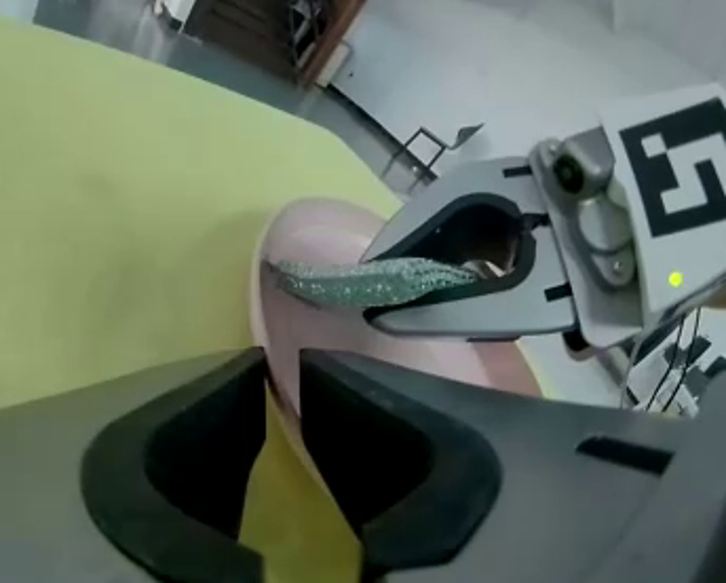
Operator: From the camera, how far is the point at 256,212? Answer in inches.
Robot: Roughly 9.1 inches.
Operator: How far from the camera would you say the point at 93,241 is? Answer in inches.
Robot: About 4.7 inches from the camera.
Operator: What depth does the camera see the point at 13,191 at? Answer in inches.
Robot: I'd estimate 3.5 inches.
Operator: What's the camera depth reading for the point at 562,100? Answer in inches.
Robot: 102.3 inches or so.
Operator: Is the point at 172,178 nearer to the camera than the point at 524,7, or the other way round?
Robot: Going with the point at 172,178.
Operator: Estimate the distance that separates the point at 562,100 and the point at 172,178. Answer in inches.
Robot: Straight line: 141.4 inches.
